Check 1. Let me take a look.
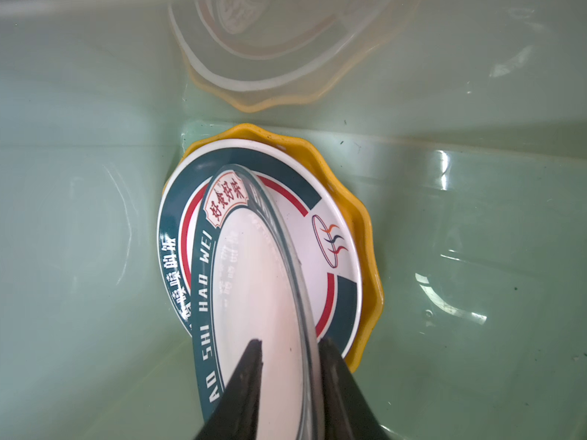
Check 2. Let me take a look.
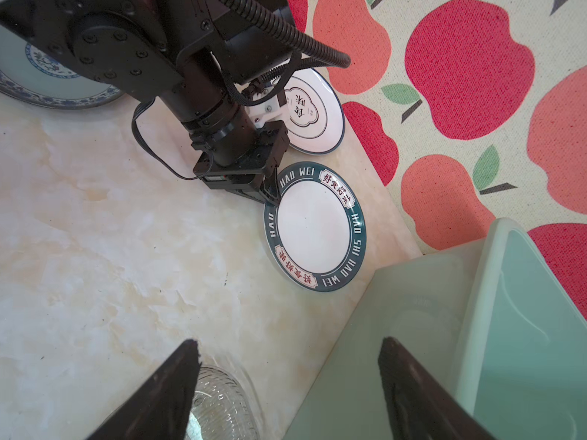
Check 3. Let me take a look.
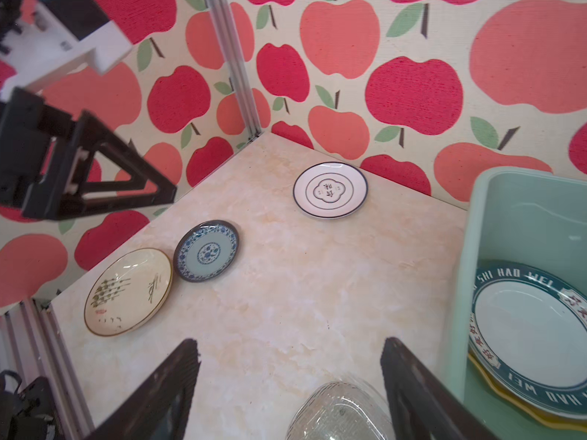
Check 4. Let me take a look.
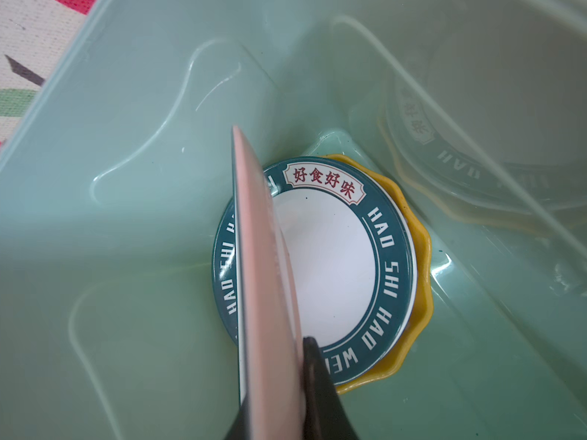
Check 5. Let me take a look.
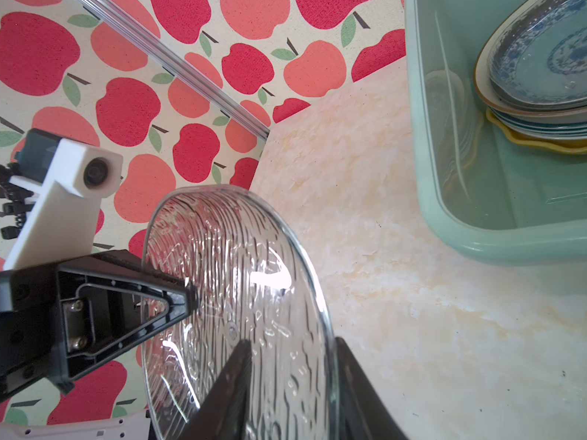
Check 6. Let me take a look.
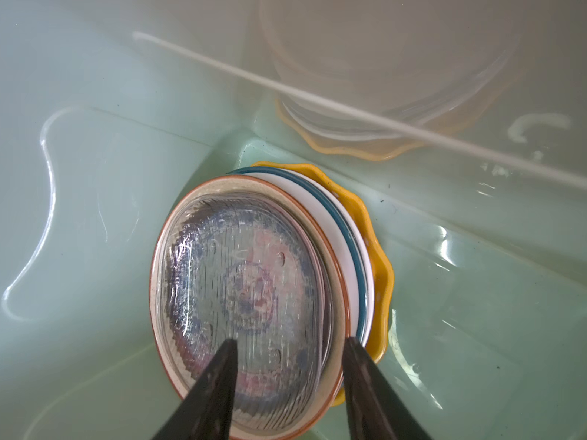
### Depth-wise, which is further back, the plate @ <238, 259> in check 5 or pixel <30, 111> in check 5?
pixel <30, 111> in check 5

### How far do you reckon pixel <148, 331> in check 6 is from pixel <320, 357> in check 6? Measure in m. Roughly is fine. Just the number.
0.17

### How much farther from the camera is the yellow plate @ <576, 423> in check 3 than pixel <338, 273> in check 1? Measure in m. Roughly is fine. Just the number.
0.15

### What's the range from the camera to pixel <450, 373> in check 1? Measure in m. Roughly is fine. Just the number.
0.17

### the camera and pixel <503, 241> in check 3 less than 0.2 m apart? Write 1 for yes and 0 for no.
0

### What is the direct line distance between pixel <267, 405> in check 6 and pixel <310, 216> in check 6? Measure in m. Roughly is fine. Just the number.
0.13

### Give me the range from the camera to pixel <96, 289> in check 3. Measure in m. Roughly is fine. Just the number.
0.52

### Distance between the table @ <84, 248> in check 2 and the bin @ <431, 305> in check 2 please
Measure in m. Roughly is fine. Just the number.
0.35

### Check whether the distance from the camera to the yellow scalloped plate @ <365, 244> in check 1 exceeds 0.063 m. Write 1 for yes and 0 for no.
1

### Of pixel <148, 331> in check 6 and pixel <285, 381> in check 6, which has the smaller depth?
pixel <285, 381> in check 6

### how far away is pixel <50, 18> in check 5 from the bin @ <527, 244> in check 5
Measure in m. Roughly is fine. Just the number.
0.95

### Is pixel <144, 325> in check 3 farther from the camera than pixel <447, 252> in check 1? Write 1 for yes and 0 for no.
1

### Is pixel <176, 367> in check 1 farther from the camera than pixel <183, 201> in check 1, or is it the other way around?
pixel <176, 367> in check 1

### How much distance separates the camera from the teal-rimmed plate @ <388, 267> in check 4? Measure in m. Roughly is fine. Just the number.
0.19

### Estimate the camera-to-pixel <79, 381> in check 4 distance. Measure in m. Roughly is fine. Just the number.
0.14

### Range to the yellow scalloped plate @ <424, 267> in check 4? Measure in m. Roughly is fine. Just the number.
0.19

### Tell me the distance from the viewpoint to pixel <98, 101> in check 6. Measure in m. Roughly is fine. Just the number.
0.14

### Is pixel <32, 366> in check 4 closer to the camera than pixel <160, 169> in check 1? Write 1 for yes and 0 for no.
1

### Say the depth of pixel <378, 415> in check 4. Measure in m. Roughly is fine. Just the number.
0.22

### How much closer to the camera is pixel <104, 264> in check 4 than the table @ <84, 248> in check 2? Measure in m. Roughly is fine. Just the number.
0.05

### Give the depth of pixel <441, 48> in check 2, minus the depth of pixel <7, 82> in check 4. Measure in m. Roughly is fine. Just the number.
0.16

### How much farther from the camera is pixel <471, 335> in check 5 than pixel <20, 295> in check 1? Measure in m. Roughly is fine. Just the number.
0.12

